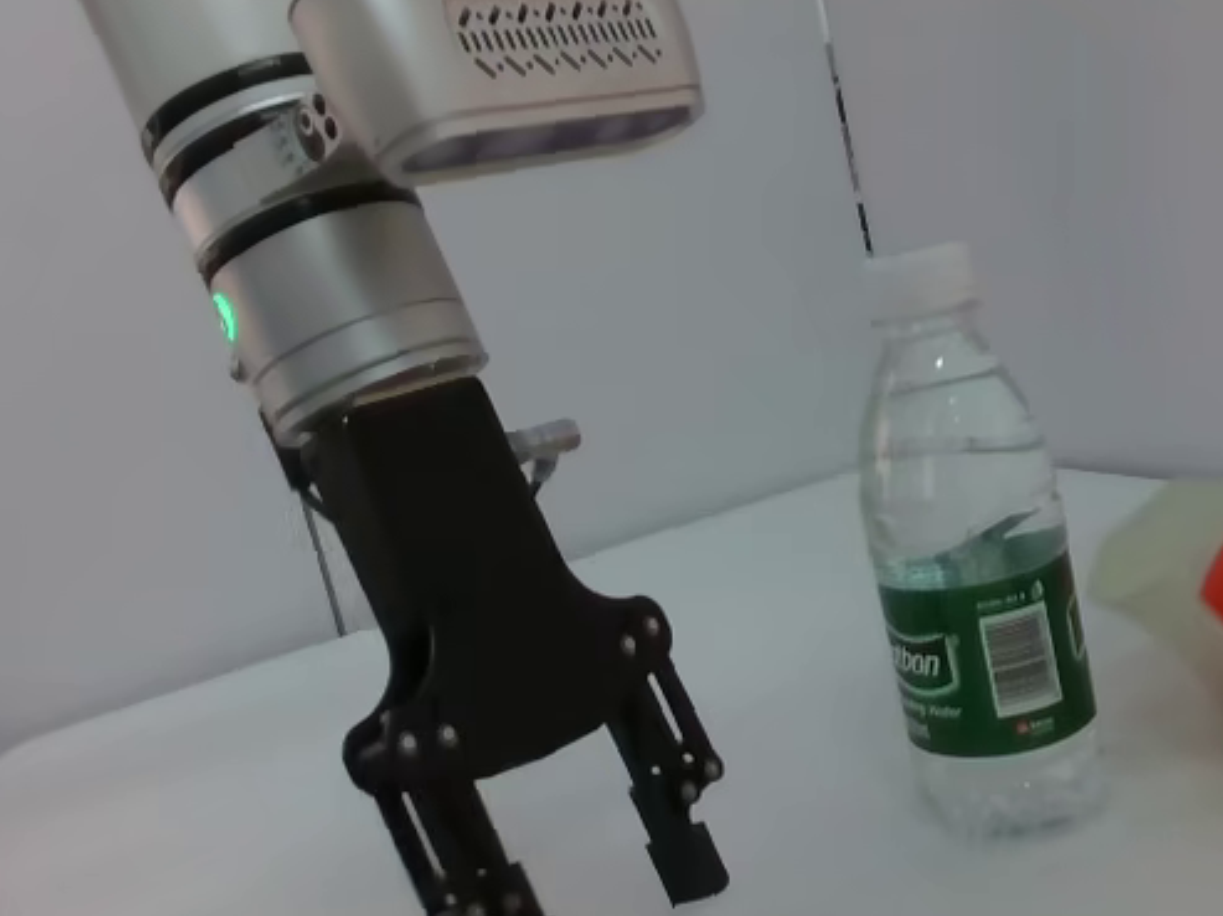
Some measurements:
For a 80 mm opening, is the bottle narrow enough? True or false?
Answer: true
The bottle, length end to end? Use mm.
Answer: 174 mm
How far does the camera sit from the bottle? Use mm.
Answer: 435 mm
